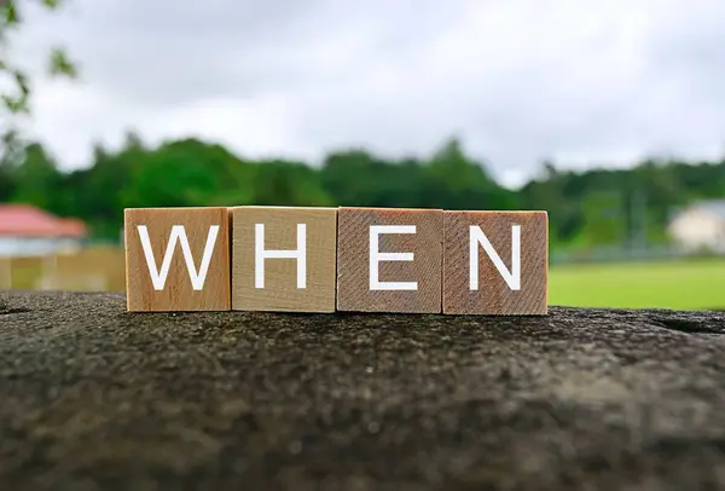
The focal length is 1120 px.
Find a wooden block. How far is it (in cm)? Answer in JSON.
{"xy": [389, 260], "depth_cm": 32.5}
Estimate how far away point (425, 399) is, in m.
0.248
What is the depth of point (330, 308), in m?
0.330
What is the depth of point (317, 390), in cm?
25.2
